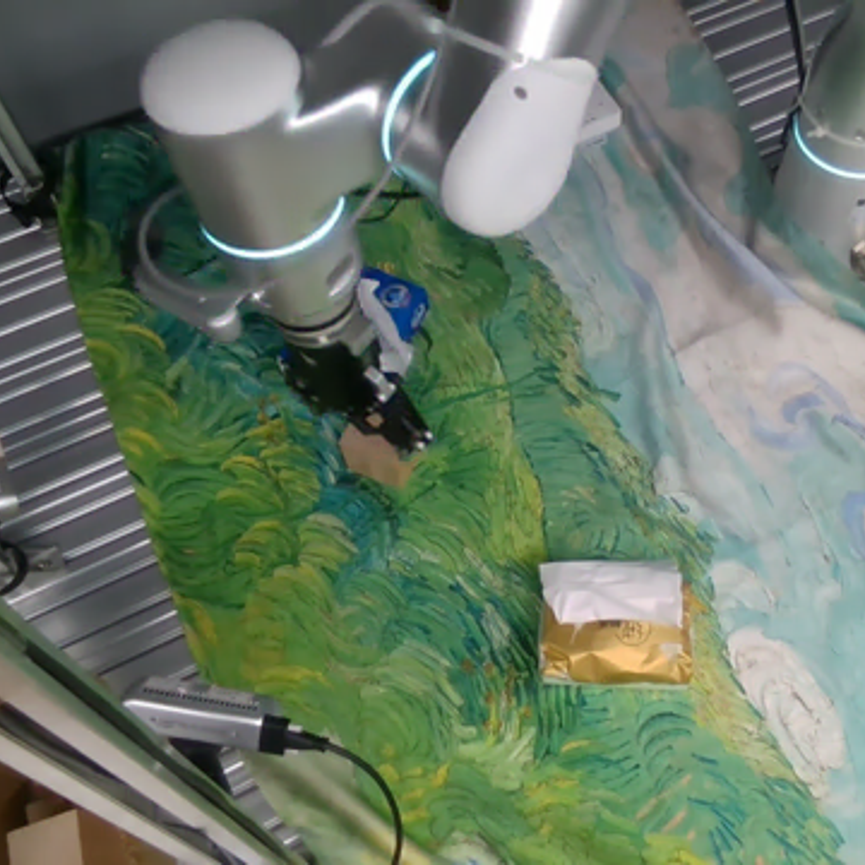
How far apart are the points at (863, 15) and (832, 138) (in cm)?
13.7
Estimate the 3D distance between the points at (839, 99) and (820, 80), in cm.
2.9
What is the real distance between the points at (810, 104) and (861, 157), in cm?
7.0
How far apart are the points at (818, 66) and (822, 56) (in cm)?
1.2
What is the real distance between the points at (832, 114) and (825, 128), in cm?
2.1
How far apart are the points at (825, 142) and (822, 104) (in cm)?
4.1
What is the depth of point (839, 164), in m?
1.072
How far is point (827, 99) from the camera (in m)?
1.026
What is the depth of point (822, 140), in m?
1.063
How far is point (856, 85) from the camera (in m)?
0.990
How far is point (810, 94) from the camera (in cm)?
105.1
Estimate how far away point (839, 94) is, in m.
1.011
